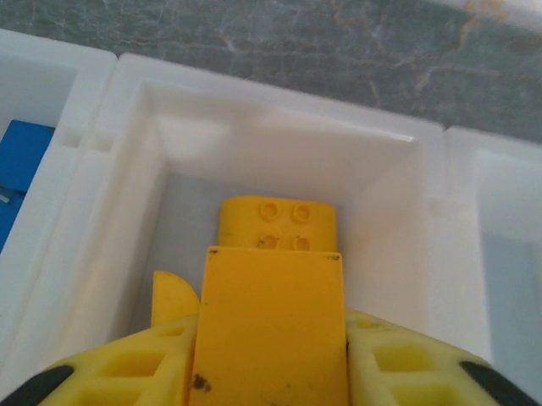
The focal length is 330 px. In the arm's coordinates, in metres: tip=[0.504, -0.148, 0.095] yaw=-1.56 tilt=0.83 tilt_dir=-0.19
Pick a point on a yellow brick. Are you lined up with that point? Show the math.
Yellow brick: at (272, 338)
Going straight down, the gripper lands at: (271, 326)
Offset right in the image: about -0.004 m
Offset up in the image: about -0.002 m
Image right, in the arm's axes = (cos(yaw), sin(yaw)) = (cos(-1.56), sin(-1.56)) = (0.011, -1.000)
Image up, in the arm's axes = (-sin(yaw), cos(yaw)) = (1.000, 0.011)
Move = offset right * image right + offset up * image up = -0.004 * (0.011, -1.000) + (-0.002) * (1.000, 0.011) = (-0.002, 0.004) m
Goal = tip + move = (0.504, -0.148) + (-0.002, 0.004) = (0.502, -0.144) m
Length of the move = sqrt((-0.002)^2 + 0.004^2) = 0.004 m
Lined up (within 0.02 m)? 0.004 < 0.02, so yes
